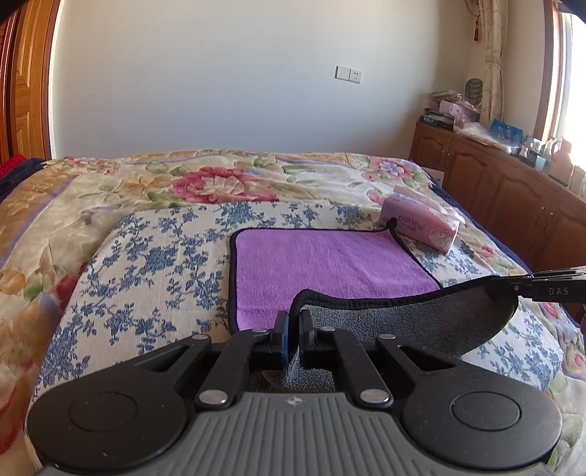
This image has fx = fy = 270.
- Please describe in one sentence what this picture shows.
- The picture shows a bed with floral coverings in a room, on which a purple cloth with dark edging lies while a black gripper holds up part of a dark grey cloth.
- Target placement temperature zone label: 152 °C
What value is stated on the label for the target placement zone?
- The stated value is 152 °C.
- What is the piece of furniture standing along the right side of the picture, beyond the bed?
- It is a brown wooden cabinet with items on top.
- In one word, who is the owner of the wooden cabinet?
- Unknown.
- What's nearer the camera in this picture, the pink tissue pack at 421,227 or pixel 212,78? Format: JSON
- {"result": "pink tissue pack at 421,227"}
